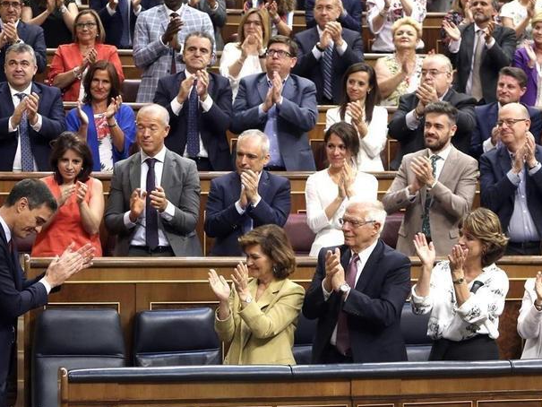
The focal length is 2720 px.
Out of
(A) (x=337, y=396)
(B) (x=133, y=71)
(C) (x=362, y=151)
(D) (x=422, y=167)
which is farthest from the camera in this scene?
(B) (x=133, y=71)

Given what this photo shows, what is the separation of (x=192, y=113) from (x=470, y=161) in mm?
1726

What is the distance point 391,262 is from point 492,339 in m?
0.42

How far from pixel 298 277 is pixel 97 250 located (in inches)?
34.8

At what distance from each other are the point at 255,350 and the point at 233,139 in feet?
14.6

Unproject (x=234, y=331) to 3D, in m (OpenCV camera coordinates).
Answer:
(-0.12, 0.40, 8.60)

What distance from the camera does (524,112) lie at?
35.8ft

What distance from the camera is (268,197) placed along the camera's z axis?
10.4 m

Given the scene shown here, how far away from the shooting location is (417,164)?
1020 centimetres

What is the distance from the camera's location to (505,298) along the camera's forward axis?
9832 millimetres

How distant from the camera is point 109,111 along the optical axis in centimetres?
1150

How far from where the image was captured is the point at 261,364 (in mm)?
8016

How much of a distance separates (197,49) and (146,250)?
1978 mm

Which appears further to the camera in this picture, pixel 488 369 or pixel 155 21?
pixel 155 21

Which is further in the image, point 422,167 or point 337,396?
point 422,167

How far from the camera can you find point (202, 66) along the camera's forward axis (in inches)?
478

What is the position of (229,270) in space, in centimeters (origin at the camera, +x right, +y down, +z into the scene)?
(-15, 24, 958)

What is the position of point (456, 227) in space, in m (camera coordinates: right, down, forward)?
(0.72, 0.09, 10.55)

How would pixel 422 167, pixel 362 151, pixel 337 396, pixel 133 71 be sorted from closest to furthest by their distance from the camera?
1. pixel 337 396
2. pixel 422 167
3. pixel 362 151
4. pixel 133 71

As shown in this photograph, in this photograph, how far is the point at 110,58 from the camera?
13091 mm

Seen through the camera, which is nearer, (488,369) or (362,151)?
(488,369)

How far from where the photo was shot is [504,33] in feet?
46.0

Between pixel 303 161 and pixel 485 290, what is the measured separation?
3670 mm
